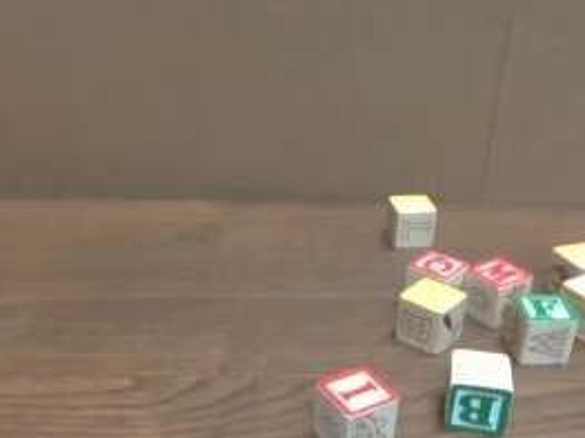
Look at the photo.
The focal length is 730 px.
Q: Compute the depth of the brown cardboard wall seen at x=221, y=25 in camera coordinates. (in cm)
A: 57.8 centimetres
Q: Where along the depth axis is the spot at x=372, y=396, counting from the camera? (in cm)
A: 33.7 centimetres
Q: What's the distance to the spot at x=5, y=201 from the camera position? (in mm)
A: 613 millimetres
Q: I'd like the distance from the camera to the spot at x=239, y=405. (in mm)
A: 375 millimetres
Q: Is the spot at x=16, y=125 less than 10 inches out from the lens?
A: no
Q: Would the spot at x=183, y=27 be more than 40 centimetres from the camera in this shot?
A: yes
